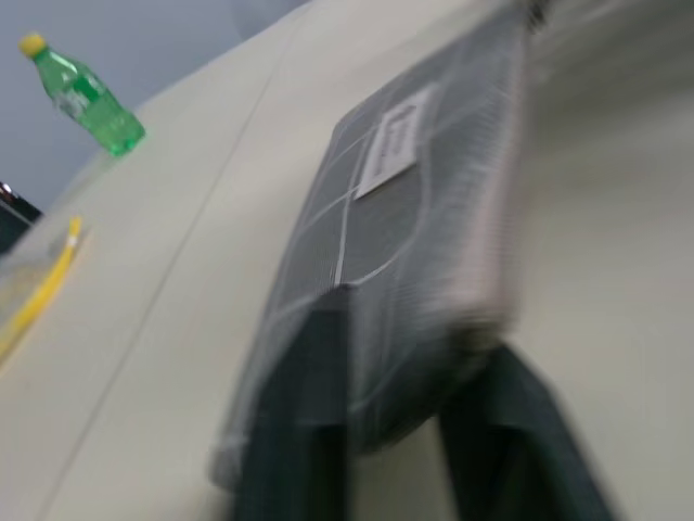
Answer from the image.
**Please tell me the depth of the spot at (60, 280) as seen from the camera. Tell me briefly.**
The spot at (60, 280) sits about 38.1 cm away.

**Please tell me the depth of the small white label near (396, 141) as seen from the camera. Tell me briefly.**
The small white label near (396, 141) sits about 15.4 cm away.

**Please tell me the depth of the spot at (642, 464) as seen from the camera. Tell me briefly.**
The spot at (642, 464) sits about 8.9 cm away.

